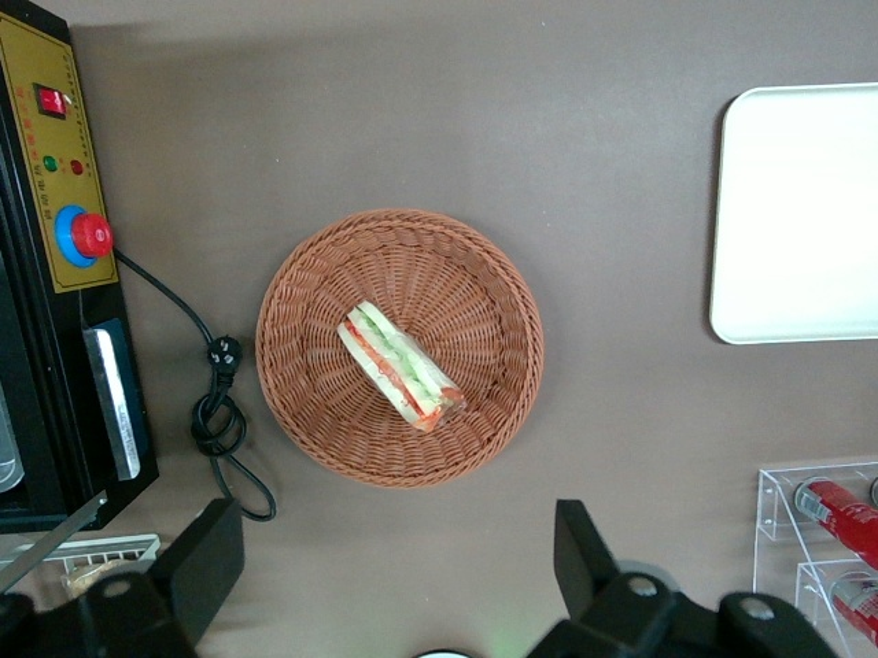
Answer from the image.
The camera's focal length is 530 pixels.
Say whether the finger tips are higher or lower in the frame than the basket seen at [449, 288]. Lower.
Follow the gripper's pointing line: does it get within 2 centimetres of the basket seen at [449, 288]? Nope.
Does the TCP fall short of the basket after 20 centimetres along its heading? Yep.
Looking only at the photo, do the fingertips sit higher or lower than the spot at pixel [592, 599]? Higher.
